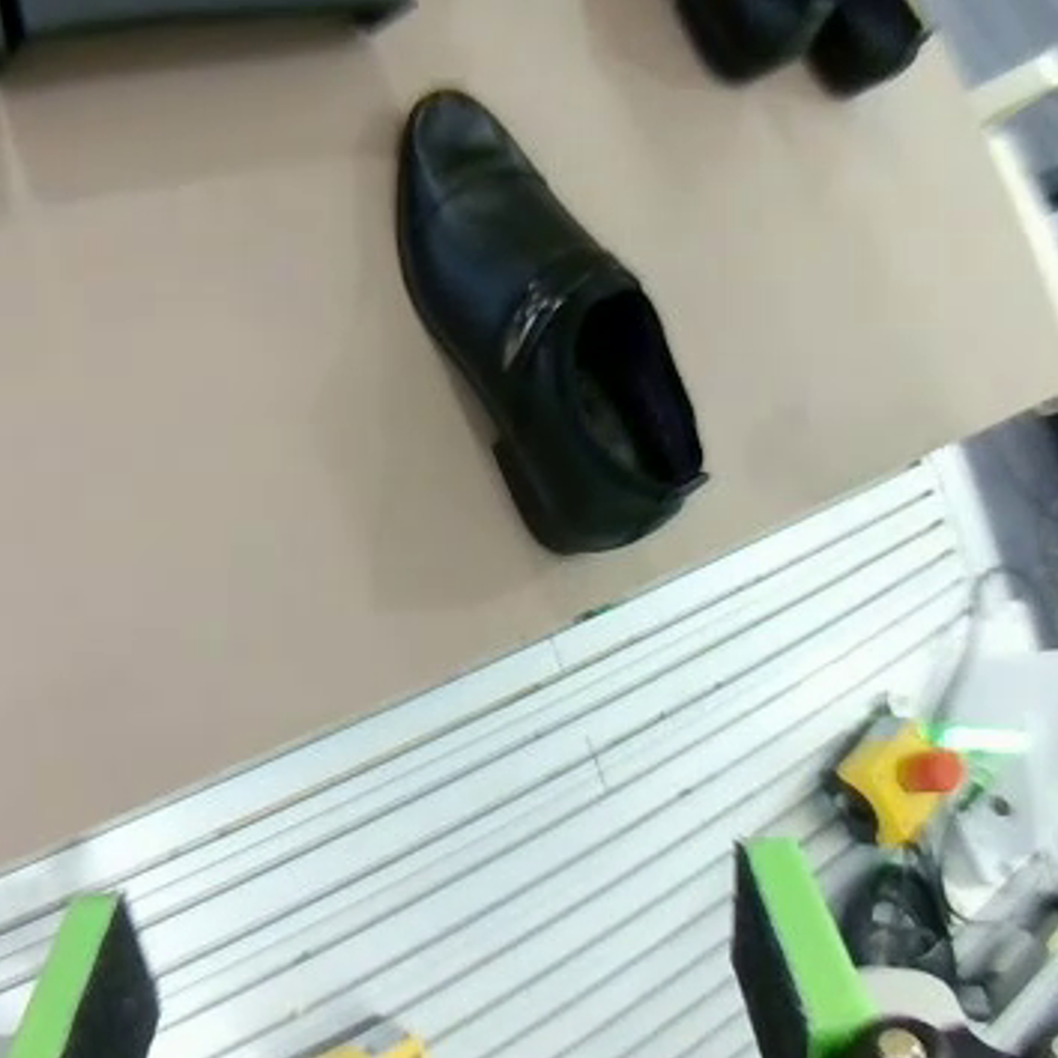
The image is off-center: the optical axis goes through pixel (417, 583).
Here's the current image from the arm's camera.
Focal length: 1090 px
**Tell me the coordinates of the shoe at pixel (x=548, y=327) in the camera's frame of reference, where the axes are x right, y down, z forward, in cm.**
(5.9, -12.2, 50.7)

